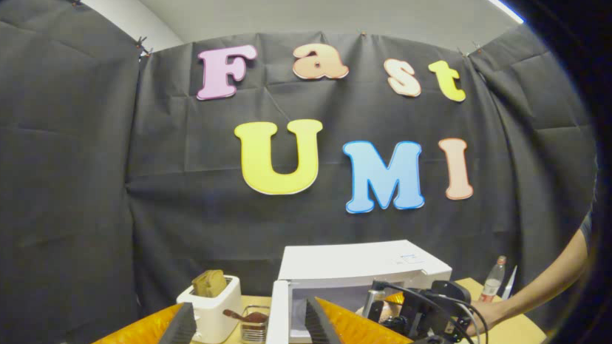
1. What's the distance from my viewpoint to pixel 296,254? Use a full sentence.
The range from the camera to pixel 296,254 is 642 mm.
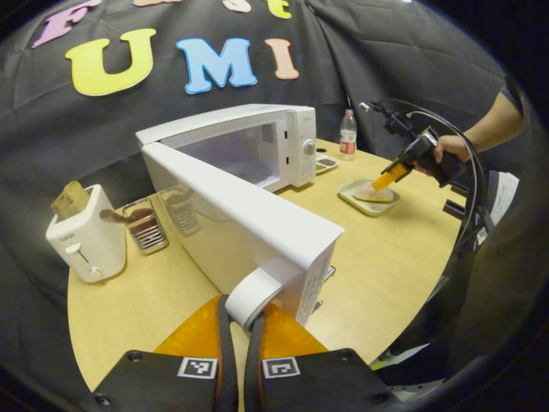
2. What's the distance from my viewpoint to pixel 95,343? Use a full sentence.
The range from the camera to pixel 95,343 is 193 mm.
